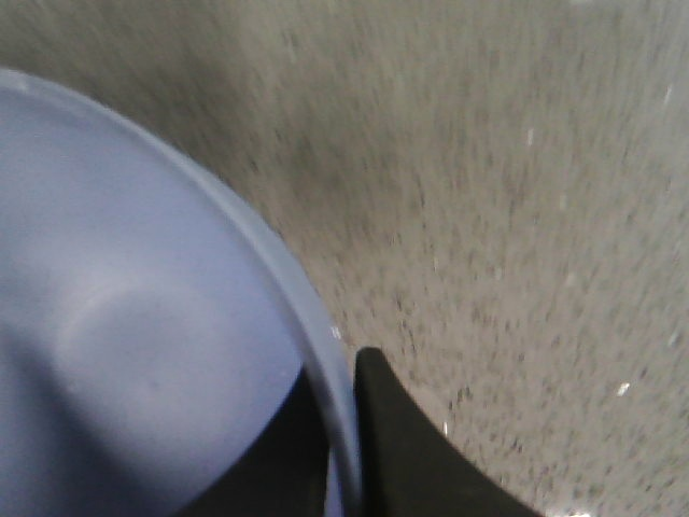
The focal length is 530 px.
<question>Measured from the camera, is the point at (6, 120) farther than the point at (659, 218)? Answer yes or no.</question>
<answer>no</answer>
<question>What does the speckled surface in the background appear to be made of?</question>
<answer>It appears to be made of stone or a stone-like material.</answer>
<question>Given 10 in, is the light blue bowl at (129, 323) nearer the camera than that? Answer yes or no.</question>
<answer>yes</answer>
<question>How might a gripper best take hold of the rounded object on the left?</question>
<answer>Pinch it gently by the rim.</answer>
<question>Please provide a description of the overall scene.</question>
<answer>A rounded, pale blue object with a smooth rim fills the left side of the view, with a dark shape overlapping it near the bottom. Behind it lies a greyish-brown speckled surface. The image is somewhat blurred.</answer>
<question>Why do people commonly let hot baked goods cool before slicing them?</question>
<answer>Cooling allows the inside to set, so that the slices hold together and crumble less.</answer>
